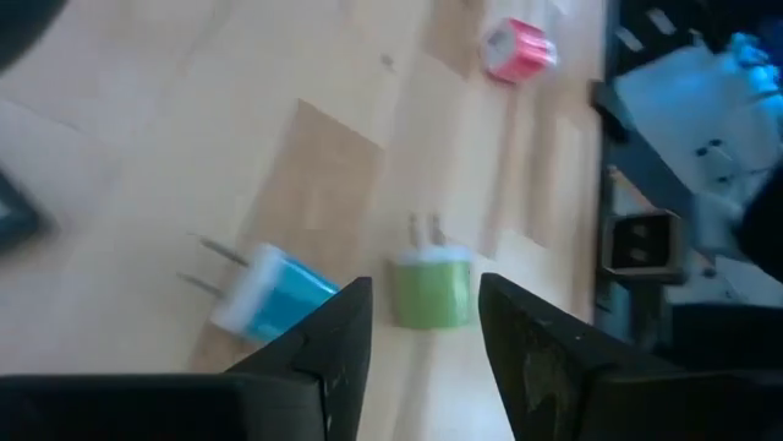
the blue-and-white plug adapter at pixel (272, 292) depth (inches): 5
end effector to the small green plastic plug adapter at pixel (432, 282) axial (inches): 2
gripper lateral delta to the blue-and-white plug adapter at pixel (272, 292) (inches; positive means right): -2
